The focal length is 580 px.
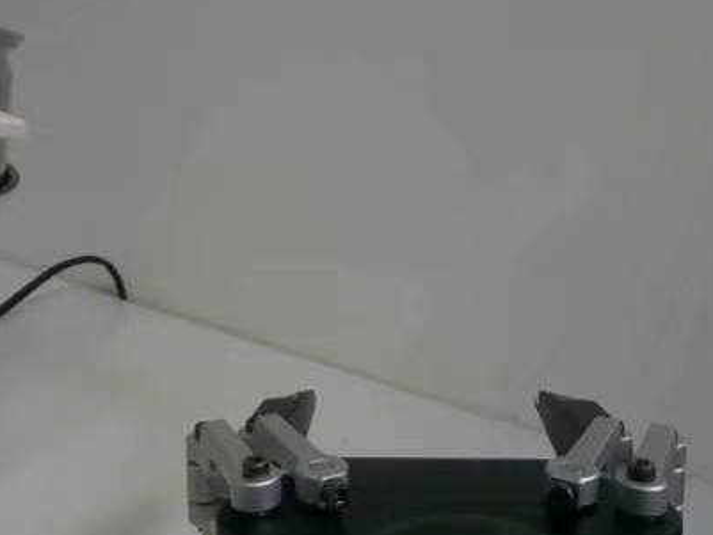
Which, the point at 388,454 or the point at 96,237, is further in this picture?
the point at 96,237

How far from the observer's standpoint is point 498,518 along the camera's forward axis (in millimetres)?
139

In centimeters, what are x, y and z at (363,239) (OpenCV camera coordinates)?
(0.7, -2.4, 49.1)

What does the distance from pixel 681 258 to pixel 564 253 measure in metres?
0.084

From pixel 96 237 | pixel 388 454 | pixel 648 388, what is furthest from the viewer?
pixel 96 237

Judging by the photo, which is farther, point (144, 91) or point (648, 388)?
point (144, 91)

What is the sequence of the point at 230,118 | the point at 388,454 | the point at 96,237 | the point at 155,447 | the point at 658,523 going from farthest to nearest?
the point at 96,237 > the point at 230,118 > the point at 388,454 > the point at 155,447 > the point at 658,523

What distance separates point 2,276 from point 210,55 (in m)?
0.296

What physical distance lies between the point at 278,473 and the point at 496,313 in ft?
1.127

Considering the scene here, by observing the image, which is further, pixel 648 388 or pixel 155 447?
pixel 648 388

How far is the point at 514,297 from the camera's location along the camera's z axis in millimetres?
459

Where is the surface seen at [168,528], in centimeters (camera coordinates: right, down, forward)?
(-9.5, 13.3, 30.4)

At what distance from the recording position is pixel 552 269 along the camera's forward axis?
44.4 cm

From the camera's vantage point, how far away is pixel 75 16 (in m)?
0.544

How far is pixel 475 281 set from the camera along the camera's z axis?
0.466m

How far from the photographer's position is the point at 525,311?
1.502 feet

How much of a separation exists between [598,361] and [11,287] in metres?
0.525

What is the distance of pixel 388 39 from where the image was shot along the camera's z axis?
0.452 metres

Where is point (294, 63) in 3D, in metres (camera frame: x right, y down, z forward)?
(-0.050, -0.168, 0.482)

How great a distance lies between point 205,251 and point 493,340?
0.270 metres

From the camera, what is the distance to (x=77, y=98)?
1.832 feet

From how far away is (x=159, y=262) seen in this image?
562 millimetres

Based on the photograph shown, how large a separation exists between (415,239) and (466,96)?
0.119m
